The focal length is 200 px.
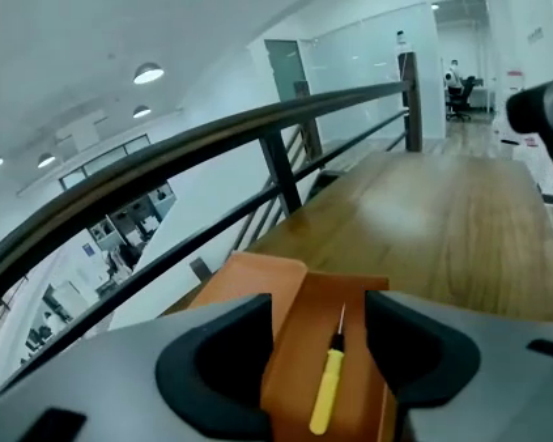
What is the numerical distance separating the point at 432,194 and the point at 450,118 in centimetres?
544.8

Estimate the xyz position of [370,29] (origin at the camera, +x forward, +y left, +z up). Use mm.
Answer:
(2207, -1465, 3322)

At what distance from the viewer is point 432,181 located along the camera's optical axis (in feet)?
1.39

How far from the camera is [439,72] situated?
6.254ft

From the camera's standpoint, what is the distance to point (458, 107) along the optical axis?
10.084ft

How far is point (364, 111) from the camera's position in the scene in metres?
3.22

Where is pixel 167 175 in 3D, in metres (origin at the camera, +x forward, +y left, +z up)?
(0.380, 0.221, 0.086)

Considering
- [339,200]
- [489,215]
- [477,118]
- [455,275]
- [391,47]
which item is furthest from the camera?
[477,118]

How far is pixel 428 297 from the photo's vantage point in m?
0.21

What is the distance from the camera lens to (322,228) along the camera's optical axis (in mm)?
428

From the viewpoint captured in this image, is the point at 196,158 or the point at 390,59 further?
the point at 390,59

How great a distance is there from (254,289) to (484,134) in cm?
442.0

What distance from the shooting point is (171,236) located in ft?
5.93

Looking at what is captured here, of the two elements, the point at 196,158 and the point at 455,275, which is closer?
the point at 455,275

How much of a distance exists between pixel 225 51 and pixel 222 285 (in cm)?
353.9

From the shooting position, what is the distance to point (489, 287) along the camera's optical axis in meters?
0.17

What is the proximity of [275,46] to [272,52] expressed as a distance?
0.547 feet

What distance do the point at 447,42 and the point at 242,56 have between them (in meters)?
4.85

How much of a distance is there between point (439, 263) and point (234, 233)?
2252mm

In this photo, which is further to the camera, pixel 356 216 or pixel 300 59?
pixel 300 59

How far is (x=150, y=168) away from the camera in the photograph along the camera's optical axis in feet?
1.14

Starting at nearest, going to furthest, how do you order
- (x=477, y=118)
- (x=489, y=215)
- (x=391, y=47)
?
(x=489, y=215) < (x=391, y=47) < (x=477, y=118)

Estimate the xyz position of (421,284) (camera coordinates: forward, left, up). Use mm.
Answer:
(233, -205, -99)
